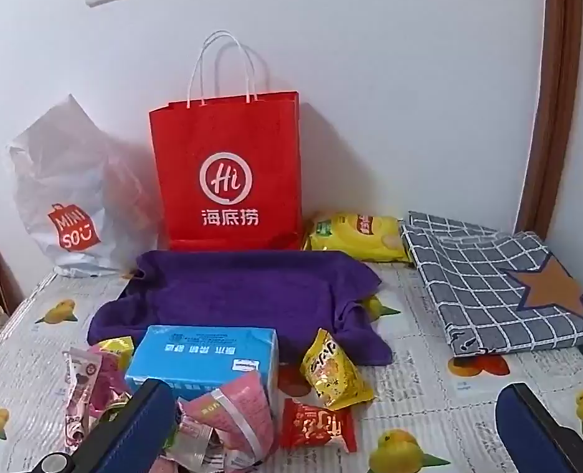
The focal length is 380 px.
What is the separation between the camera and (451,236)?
25.80 inches

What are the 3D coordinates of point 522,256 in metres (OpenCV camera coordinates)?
(0.396, 0.028, 0.577)

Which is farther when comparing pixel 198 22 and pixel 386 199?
pixel 386 199

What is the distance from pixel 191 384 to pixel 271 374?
0.080m

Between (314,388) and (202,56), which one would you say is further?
(202,56)

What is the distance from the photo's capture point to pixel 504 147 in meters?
0.636

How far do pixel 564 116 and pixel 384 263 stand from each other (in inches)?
17.11

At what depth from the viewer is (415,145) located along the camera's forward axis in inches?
25.61

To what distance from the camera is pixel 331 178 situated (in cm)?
68.9

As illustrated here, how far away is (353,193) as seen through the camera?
0.700 metres

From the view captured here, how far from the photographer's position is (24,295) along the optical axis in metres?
0.856

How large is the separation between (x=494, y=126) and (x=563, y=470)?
69.5 centimetres

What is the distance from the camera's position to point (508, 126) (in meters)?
0.616

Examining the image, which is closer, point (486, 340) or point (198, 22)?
point (486, 340)

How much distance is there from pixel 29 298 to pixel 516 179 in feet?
3.148

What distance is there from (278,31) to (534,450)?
2.095 ft

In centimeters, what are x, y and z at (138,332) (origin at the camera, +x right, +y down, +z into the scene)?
(-19.4, 11.5, 44.3)

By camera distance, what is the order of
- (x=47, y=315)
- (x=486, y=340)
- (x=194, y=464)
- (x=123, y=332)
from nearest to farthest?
(x=194, y=464) < (x=486, y=340) < (x=123, y=332) < (x=47, y=315)

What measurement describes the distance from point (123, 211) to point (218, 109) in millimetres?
229

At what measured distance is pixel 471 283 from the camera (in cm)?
52.4

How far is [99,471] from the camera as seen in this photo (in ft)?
0.208

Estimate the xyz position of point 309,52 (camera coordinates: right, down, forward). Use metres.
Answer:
(0.022, -0.305, 0.583)

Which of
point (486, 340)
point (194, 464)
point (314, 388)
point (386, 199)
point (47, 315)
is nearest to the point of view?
point (194, 464)
